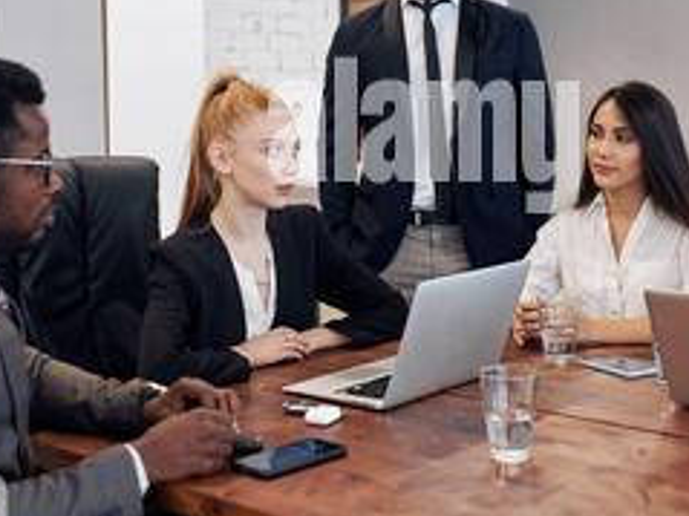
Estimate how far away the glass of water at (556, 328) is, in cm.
225.2
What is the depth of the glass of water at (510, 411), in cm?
160.7
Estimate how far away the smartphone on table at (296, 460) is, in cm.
160.3
